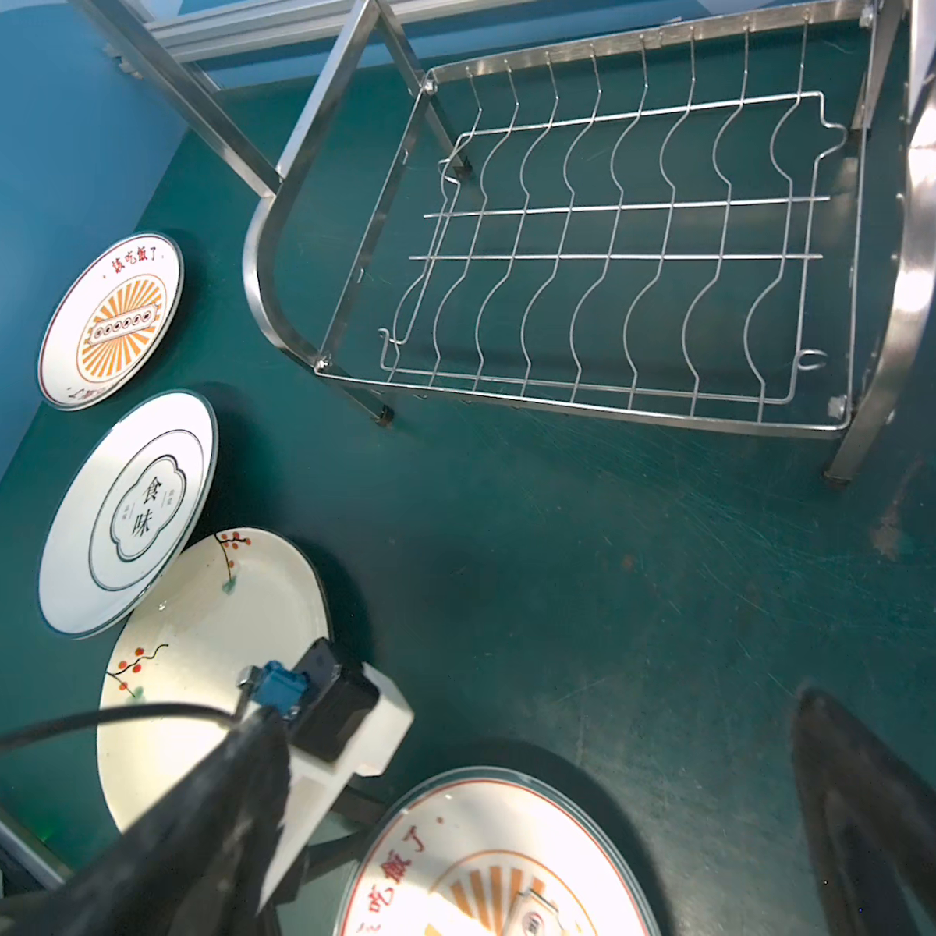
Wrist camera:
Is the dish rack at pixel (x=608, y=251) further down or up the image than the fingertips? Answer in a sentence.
The dish rack at pixel (x=608, y=251) is further up in the image.
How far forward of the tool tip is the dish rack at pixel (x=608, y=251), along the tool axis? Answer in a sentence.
Measured along the approach axis, the fingertips are short of the dish rack at pixel (x=608, y=251) by 33.9 cm.
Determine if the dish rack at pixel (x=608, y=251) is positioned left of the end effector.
no
